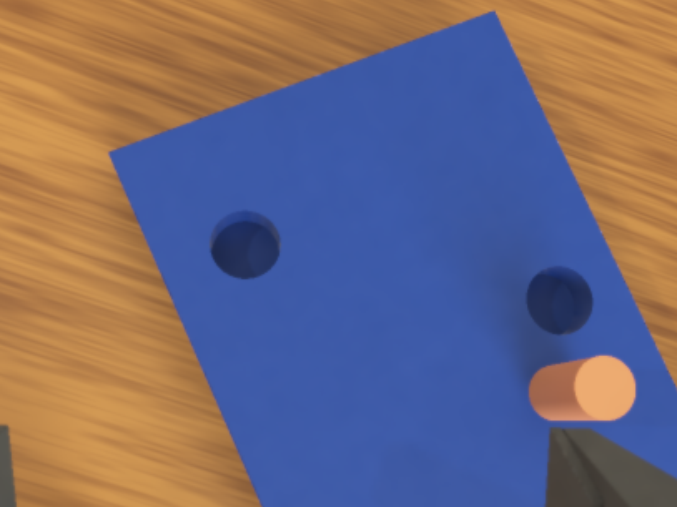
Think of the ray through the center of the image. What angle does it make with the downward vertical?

about 13 degrees

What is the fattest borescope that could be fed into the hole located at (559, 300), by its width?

about 2 cm

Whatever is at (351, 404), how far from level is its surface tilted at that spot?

about 0 degrees

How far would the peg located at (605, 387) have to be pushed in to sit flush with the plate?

about 3 cm

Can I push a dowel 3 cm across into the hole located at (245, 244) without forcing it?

no

